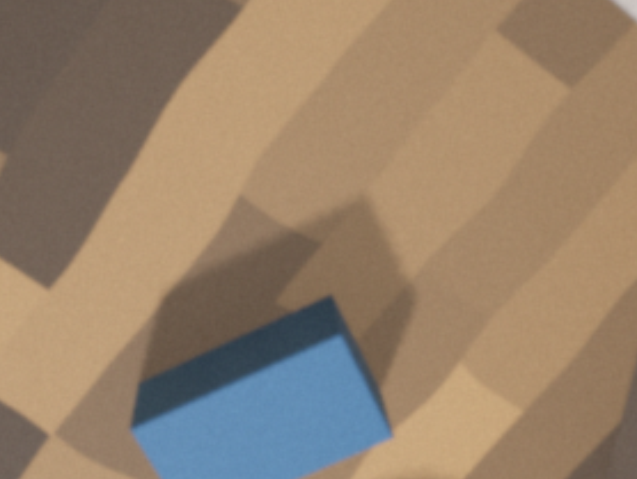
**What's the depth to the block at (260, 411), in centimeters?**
19.2 centimeters

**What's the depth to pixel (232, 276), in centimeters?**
20.4 centimeters

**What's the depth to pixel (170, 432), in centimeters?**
19.2 centimeters

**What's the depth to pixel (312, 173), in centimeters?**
19.9 centimeters

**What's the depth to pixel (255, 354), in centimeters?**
19.7 centimeters

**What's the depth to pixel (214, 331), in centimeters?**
20.8 centimeters

